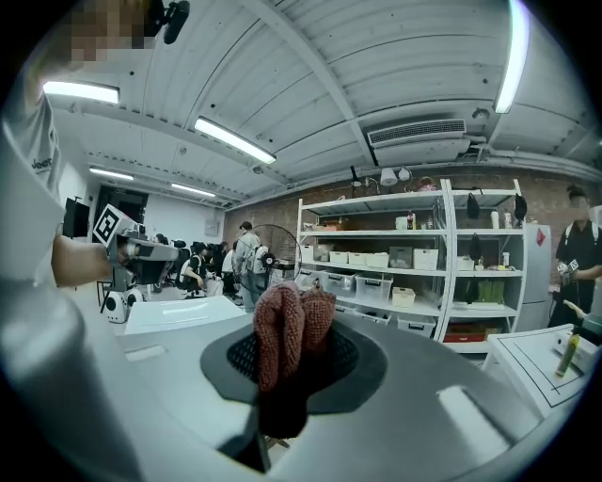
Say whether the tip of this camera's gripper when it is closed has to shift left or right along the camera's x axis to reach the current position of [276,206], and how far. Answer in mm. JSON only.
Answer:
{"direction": "left", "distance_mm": 600}

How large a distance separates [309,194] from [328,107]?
68.59 inches

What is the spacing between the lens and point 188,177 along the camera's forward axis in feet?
10.087

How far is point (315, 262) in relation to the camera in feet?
6.537

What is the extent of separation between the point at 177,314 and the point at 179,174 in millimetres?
4118

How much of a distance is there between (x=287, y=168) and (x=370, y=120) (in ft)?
6.124

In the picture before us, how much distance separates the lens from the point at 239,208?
15.615 ft

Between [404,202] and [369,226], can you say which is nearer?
[404,202]

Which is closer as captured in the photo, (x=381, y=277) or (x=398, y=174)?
(x=381, y=277)

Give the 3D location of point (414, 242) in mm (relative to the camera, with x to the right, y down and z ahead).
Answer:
(1618, 70, 1677)

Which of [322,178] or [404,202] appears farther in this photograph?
[322,178]

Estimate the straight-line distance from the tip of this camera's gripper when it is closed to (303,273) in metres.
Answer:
1.933

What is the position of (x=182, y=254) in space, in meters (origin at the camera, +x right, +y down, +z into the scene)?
(-1.991, 0.292, 1.982)

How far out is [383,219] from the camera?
79.07 inches

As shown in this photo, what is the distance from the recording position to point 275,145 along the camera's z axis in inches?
81.83

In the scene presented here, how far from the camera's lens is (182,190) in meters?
3.570

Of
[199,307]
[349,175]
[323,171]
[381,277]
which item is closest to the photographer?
[199,307]

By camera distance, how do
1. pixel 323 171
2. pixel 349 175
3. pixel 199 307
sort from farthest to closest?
pixel 323 171 > pixel 349 175 > pixel 199 307

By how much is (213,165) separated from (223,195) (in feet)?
4.831

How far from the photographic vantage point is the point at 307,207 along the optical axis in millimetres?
2167

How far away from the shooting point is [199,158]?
7.616 feet

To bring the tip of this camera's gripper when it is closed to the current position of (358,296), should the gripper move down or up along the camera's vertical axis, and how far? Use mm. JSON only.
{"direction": "down", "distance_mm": 649}

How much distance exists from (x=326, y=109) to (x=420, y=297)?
2653mm

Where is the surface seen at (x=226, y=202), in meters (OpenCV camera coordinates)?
(-2.695, -1.270, 4.781)

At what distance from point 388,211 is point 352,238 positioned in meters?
0.720

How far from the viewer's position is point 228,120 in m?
1.487

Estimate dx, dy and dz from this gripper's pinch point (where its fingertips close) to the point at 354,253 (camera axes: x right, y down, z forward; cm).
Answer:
(67.3, 14.6, 155.2)
